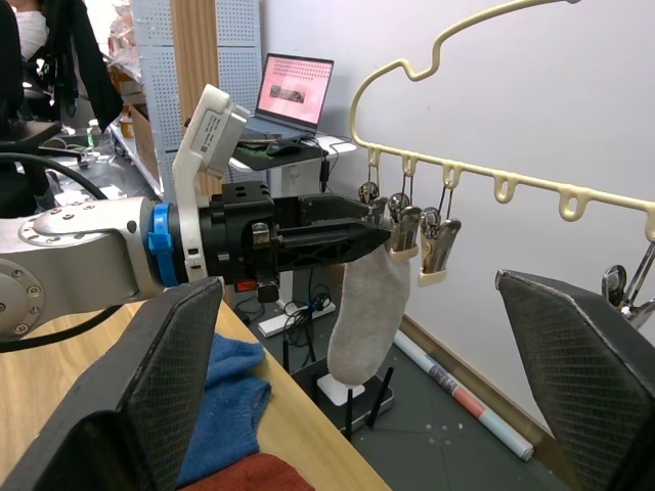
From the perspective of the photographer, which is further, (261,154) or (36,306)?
(261,154)

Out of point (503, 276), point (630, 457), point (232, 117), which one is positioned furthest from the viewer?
point (232, 117)

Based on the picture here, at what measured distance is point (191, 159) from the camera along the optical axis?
7.99 inches

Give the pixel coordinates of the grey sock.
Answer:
[364, 308]

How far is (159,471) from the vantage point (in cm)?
6.6

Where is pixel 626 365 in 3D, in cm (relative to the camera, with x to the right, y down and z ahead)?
(4.7, 1.9, 6.2)

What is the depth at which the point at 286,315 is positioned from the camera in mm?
1360

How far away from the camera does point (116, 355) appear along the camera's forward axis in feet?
0.214

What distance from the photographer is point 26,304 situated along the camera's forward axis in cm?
20.0

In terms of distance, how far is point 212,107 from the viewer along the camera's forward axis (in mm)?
193

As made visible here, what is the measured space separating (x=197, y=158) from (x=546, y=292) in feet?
0.566

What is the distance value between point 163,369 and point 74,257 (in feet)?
0.546

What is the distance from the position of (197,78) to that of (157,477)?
0.472 metres

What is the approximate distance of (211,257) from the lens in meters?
0.221

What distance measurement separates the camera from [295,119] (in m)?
1.348

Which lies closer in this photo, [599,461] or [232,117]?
[599,461]

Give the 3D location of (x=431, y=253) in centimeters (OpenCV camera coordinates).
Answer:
(6.2, 0.6, 24.0)

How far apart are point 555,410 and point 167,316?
0.079m
